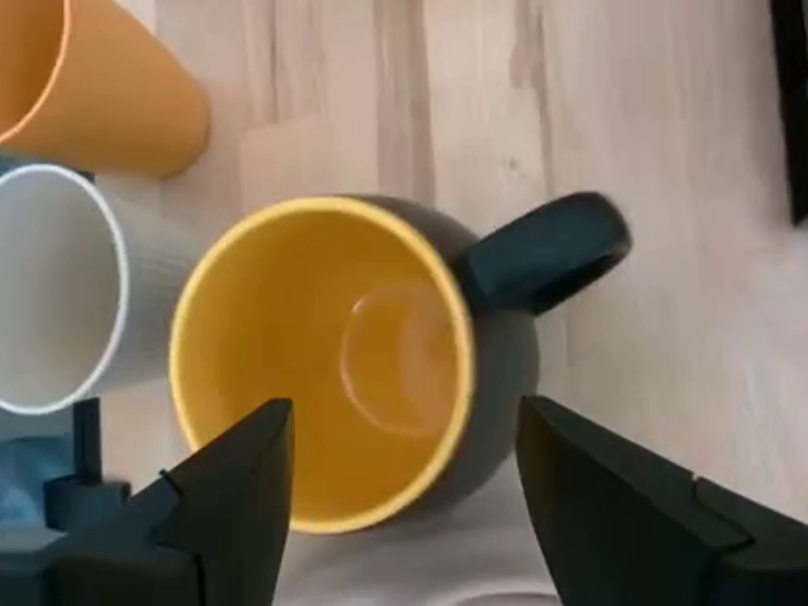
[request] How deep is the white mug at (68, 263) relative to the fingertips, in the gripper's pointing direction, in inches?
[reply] Approx. 5.2 in.
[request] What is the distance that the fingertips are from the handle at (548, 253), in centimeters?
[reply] Approx. 7.2 cm.
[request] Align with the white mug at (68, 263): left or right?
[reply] Left.
